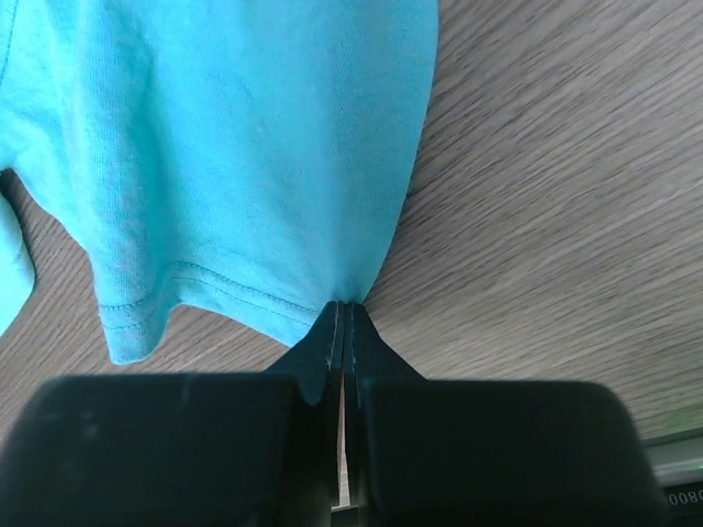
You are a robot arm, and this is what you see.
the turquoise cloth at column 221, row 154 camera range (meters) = 0.128
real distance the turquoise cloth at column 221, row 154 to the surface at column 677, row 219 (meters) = 0.125
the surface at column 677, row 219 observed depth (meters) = 0.108
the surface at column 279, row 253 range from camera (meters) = 0.143
